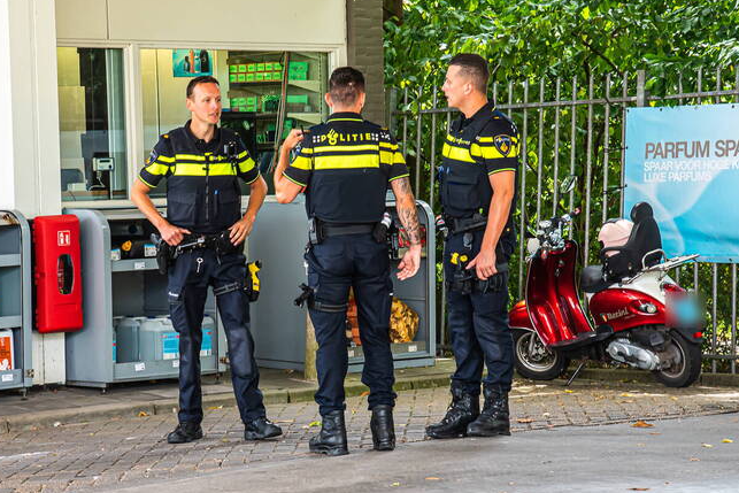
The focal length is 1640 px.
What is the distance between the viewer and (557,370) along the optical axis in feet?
40.6

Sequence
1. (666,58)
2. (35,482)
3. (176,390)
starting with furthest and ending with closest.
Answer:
(666,58) > (176,390) > (35,482)

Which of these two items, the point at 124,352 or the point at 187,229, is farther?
the point at 124,352

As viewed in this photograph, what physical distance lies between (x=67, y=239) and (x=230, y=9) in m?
2.99

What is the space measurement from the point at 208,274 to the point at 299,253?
301cm

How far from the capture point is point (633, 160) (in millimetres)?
12703

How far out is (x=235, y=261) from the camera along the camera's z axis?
9336mm

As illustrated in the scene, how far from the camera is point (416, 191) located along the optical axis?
14.4m

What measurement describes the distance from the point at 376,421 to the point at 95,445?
5.91 feet

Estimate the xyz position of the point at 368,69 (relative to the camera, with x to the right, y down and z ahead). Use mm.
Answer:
(-10, -1535, 14234)

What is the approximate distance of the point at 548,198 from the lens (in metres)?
14.6

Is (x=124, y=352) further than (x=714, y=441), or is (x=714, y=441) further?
(x=124, y=352)

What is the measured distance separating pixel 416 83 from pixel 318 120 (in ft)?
10.4

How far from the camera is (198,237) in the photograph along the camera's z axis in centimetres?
925

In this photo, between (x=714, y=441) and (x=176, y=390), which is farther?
(x=176, y=390)

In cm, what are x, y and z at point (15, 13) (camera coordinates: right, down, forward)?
(-249, -164, 1155)

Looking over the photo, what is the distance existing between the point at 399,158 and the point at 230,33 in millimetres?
4993

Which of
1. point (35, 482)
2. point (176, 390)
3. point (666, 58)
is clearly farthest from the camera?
point (666, 58)

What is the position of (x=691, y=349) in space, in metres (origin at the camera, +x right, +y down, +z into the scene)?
(2.32, 0.74, 11.81)

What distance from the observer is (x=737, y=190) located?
476 inches

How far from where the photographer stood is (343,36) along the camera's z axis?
14187 millimetres

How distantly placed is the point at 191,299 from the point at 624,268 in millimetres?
4096

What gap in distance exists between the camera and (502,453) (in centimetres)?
869
